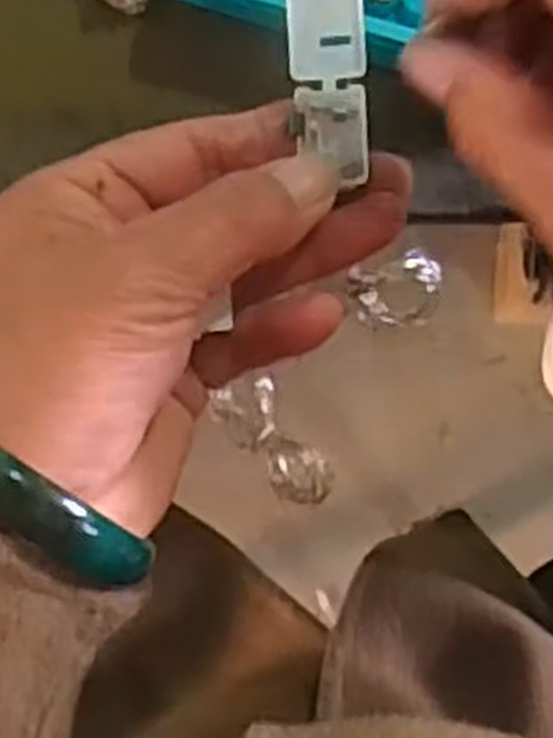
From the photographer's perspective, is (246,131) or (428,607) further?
(428,607)

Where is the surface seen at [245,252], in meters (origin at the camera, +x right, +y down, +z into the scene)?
(-0.007, -0.027, 0.263)

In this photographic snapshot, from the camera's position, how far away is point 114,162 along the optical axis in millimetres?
278

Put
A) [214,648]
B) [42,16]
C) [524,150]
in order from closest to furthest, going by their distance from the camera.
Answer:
[524,150] < [42,16] < [214,648]

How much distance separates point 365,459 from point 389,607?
0.624m

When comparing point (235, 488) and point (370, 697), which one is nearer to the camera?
point (370, 697)

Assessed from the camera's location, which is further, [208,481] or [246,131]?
[208,481]

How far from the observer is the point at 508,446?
3.364 feet

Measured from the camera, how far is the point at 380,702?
15.18 inches

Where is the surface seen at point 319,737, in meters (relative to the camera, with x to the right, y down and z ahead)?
(0.009, 0.076, 0.238)

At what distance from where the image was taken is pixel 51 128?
338mm

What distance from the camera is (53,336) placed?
24.1cm

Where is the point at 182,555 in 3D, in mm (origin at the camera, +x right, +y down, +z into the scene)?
(-37, 74, 462)

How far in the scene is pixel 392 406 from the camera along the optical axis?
103.4 centimetres

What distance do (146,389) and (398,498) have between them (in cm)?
81.1

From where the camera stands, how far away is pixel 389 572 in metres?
0.429

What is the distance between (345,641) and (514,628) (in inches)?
2.34

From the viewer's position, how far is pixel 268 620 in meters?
0.444

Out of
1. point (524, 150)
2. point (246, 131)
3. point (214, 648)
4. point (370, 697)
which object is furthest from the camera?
point (214, 648)

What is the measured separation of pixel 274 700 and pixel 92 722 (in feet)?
0.244

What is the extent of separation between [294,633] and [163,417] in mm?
182

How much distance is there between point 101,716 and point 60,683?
0.654 ft

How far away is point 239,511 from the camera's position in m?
1.054
